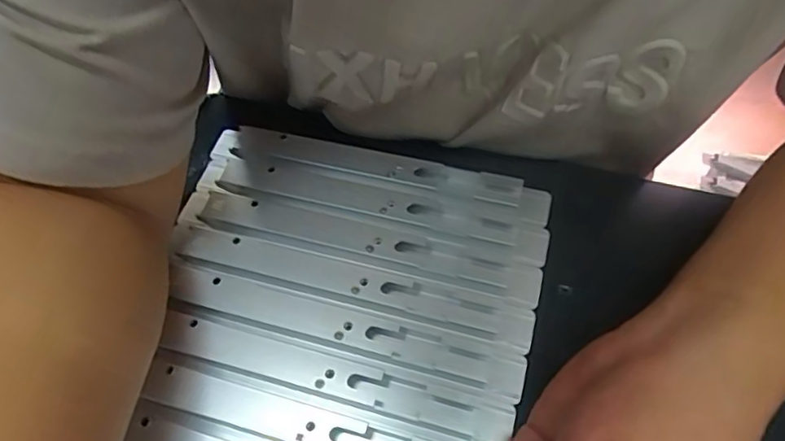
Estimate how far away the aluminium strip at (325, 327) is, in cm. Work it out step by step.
Edge pixels: (172, 278), (521, 379)
True size ≈ 19.2 cm
Size in pixels = sqrt((521 - 172)^2 + (379 - 278)^2) = 363 px
Focal length ≈ 570 px
Distance = focal length * true size / size in pixels = 570 * 19.2 / 363 = 30.1 cm
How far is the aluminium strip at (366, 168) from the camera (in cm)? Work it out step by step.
Edge pixels: (220, 136), (550, 208)
True size ≈ 21.0 cm
Size in pixels = sqrt((550 - 220)^2 + (208 - 136)^2) = 338 px
Distance = focal length * true size / size in pixels = 570 * 21.0 / 338 = 35.4 cm
